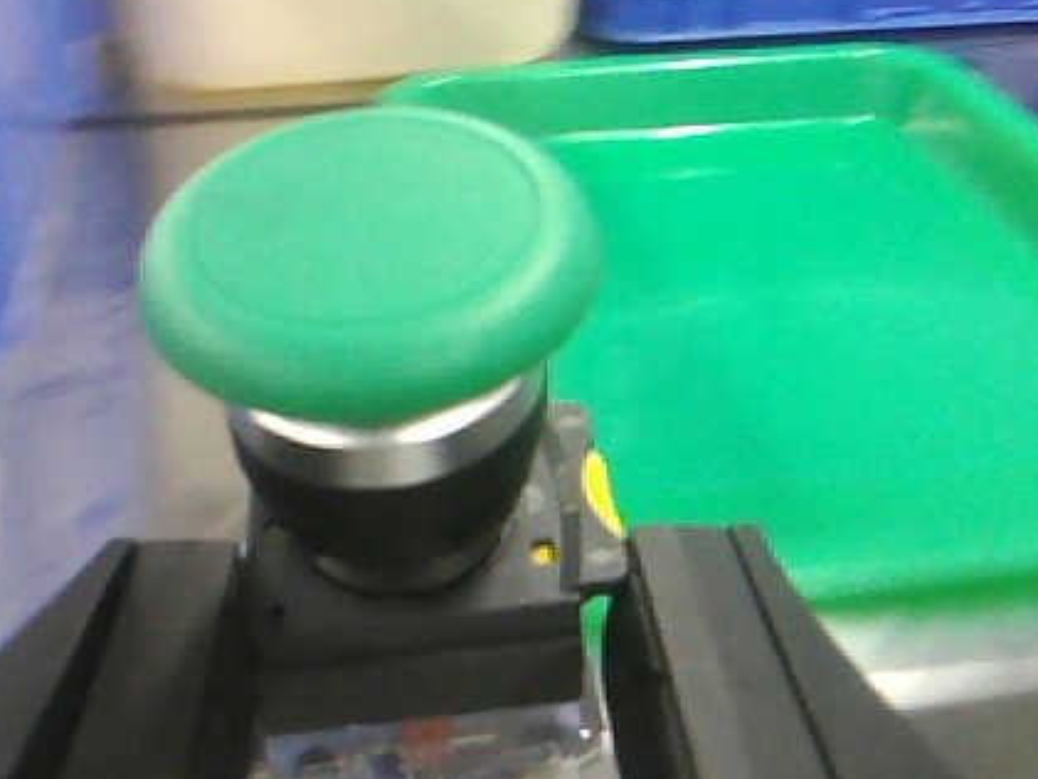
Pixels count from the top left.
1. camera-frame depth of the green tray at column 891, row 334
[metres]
Roughly 0.41 m
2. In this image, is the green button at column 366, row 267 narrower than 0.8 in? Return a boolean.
False
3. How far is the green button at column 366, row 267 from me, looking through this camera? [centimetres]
Roughly 9 cm
